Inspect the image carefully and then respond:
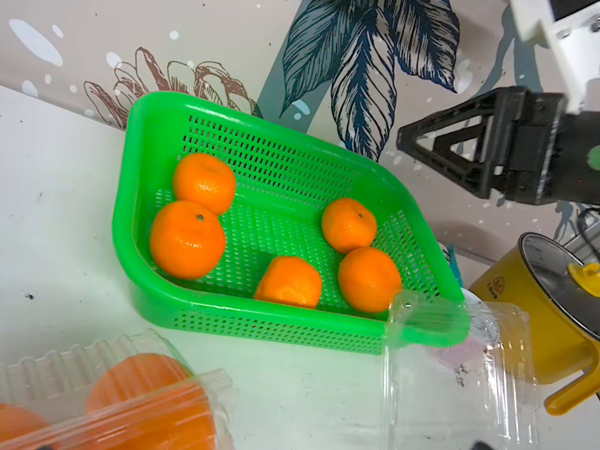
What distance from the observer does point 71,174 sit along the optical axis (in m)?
0.430

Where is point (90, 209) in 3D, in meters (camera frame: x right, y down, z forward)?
(-0.224, -0.016, 0.415)

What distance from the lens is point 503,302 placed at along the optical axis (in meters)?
0.571

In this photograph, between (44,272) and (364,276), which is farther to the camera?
(364,276)

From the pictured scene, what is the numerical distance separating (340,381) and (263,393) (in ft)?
0.310

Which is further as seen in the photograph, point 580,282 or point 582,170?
point 580,282

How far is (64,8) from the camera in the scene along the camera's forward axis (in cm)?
45.4

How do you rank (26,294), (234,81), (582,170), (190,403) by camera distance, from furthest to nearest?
(234,81) → (26,294) → (582,170) → (190,403)

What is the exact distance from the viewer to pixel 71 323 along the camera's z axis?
330 mm

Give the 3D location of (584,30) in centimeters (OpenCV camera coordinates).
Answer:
(18.3, -11.9, 28.9)

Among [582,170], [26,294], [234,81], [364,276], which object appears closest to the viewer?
[582,170]

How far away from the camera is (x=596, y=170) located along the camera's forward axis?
276mm

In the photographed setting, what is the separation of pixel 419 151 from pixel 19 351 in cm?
33.6

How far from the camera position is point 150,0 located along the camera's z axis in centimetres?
46.6

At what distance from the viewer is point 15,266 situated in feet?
1.097

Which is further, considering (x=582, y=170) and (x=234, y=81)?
(x=234, y=81)

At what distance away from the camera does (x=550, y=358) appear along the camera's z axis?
1.787ft

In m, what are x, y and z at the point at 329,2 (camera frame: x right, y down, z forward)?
(0.032, -0.250, 0.501)

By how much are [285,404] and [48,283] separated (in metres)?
0.240

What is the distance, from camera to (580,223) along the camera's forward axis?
2.511 feet

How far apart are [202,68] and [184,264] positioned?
270mm

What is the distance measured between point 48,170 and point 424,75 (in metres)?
0.487

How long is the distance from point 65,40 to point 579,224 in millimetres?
856
